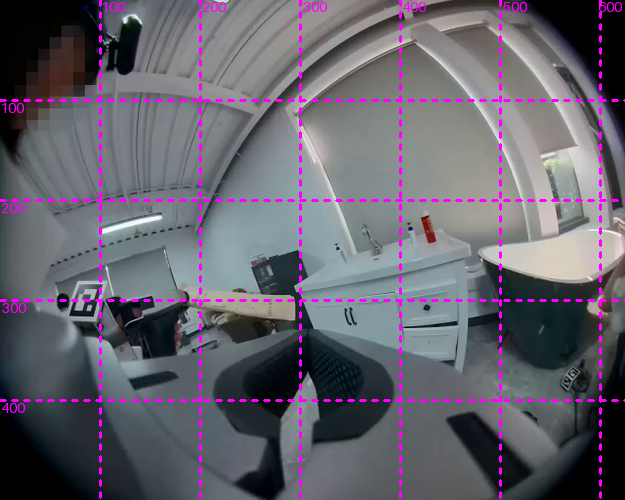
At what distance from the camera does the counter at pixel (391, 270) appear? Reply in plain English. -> Roughly 67.4 centimeters from the viewpoint.
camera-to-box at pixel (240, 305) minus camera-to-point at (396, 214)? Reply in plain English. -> Looks like -91.5 centimeters.
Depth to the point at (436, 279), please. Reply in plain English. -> Somewhere near 56.0 centimeters.
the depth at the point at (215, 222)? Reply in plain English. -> Depth: 263.8 centimeters.
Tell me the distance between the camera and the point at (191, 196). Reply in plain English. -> Depth: 206.9 centimeters.
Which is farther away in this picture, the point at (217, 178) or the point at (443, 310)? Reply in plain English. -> It's the point at (217, 178).
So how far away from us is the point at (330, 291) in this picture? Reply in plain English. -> 90.3 centimeters from the camera.
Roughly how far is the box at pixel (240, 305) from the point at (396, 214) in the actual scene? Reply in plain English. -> About 130.1 centimeters apart.
